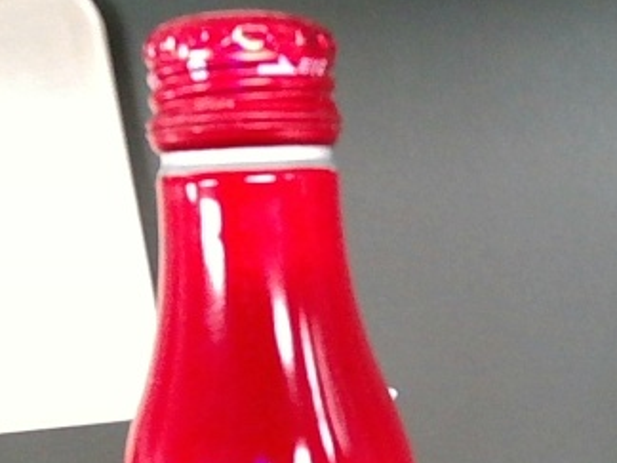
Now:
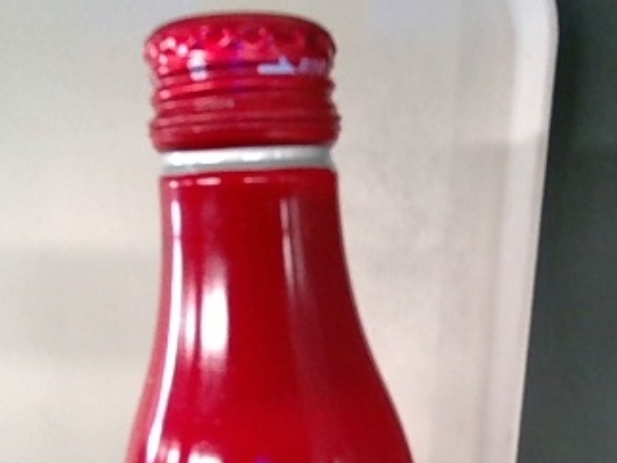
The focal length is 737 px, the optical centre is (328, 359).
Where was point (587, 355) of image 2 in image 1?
hidden
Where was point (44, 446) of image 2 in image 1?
out of view
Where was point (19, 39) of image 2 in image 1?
out of view
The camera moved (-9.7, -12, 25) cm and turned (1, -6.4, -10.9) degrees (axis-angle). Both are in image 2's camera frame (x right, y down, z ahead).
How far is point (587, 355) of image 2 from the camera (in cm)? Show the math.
In image 1: hidden, so can't triangulate
Depth ≈ 20.3 cm
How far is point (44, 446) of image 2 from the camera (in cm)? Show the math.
In image 1: out of view, so can't triangulate
Depth ≈ 24.5 cm
